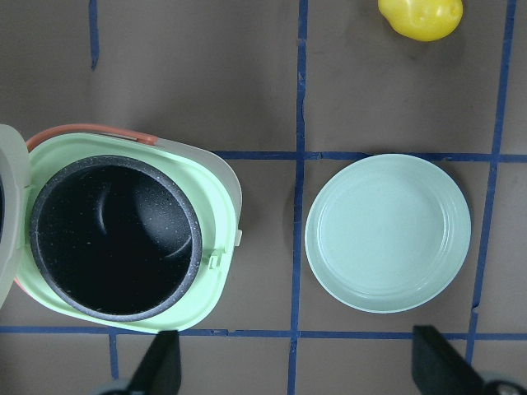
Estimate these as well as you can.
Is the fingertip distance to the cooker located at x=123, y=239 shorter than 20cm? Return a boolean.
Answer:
false
